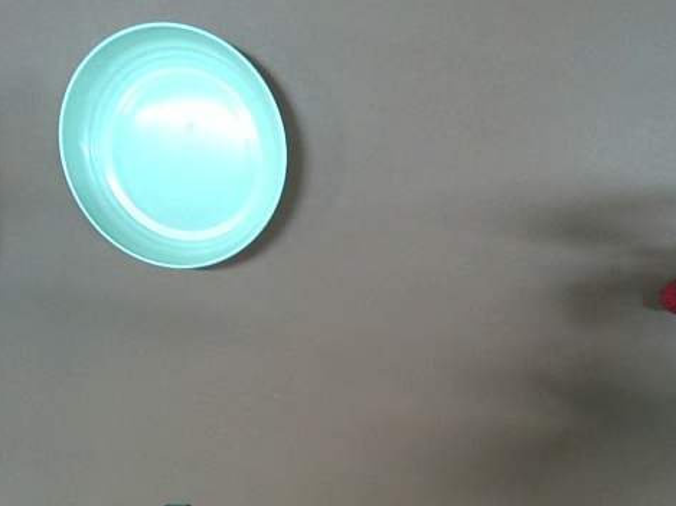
Confirm or deny: the pale mint-green plate is wider than 40 centimetres. no
